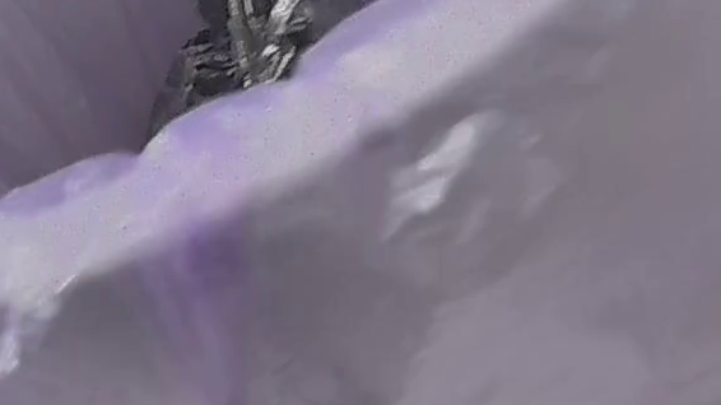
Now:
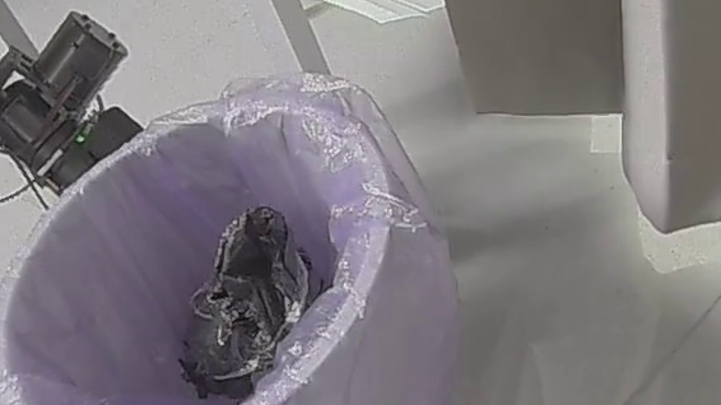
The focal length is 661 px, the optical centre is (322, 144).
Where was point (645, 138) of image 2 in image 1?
out of view
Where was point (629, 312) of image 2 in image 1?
out of view
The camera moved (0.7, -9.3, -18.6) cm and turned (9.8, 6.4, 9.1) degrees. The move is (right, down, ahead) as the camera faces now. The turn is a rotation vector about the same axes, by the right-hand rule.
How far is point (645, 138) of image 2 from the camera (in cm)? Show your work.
In image 1: out of view, so can't triangulate
Estimated depth ≈ 43.9 cm
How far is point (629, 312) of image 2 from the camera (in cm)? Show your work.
In image 1: out of view, so can't triangulate
Estimated depth ≈ 46.5 cm
